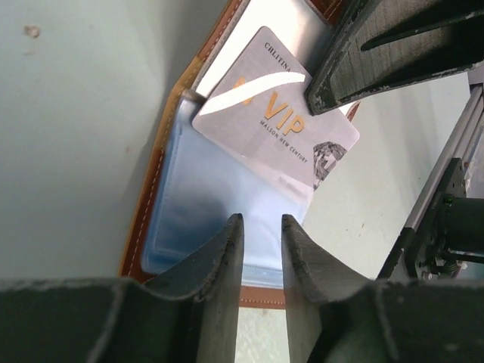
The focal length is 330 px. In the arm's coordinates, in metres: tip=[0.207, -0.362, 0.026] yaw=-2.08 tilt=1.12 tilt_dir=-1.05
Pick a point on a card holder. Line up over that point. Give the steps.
Card holder: at (210, 188)
Spot straight below the gripper: (232, 218)
Error right in the picture ≈ -0.015 m
Error up in the picture ≈ 0.016 m
Picture right, in the arm's axes = (cos(yaw), sin(yaw)) = (cos(-2.08), sin(-2.08)) = (-0.487, -0.873)
Picture up, in the arm's axes = (-sin(yaw), cos(yaw)) = (0.873, -0.487)
Move = error right × picture right + error up × picture up = -0.015 × (-0.487, -0.873) + 0.016 × (0.873, -0.487) = (0.021, 0.005) m
Goal = tip + move = (0.207, -0.362) + (0.021, 0.005) = (0.228, -0.357) m
Length of the move = √(0.021² + 0.005²) = 0.022 m
Already lined up (within 0.02 m)? 0.022 ≥ 0.02, so no
